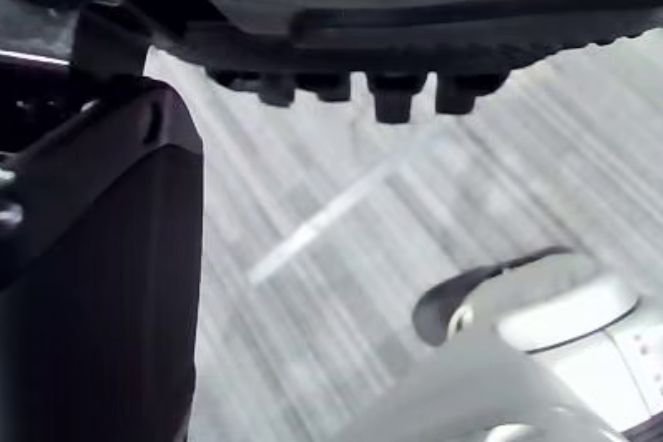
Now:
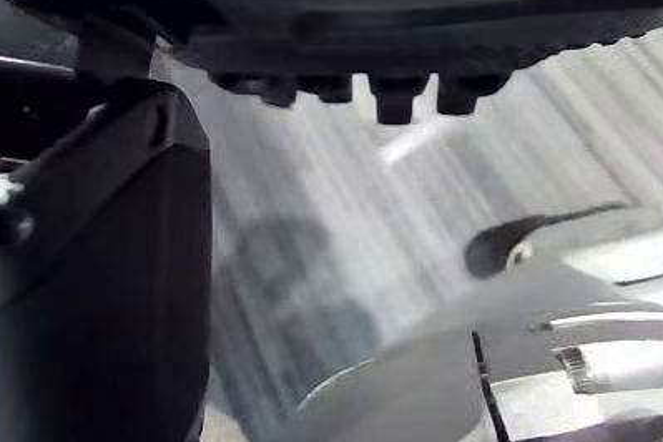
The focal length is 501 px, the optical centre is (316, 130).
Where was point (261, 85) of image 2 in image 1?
on the gripper
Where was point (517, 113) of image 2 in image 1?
[376, 228]
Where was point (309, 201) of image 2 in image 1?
hidden
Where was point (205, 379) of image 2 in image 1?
on the gripper
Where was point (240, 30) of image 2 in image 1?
on the gripper
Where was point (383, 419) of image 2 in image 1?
out of view
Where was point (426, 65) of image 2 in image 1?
on the gripper
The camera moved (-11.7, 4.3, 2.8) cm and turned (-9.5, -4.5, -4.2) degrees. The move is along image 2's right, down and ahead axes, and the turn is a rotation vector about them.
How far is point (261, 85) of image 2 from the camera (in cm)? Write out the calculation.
Same point in image 1: it moves with the camera, so can't triangulate
Depth ≈ 8.7 cm
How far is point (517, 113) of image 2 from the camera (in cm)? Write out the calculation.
Same point in image 1: (376, 228)
Lens distortion: small
Without the rotation = (376, 228) rotated by (9.5, 4.5, 4.2) degrees = (411, 150)
Parallax in x = 411 - 517 = -106 px
Pixels from centre = 411 - 316 = 95 px
Depth = (focal length * move right - pixels from centre * move ahead) / parallax = (501 * (-11.7) - 95 * 2.8) / (-106) = (-5861.7 - 266) / (-106) = -6127.7 / (-106) = 57.8 cm
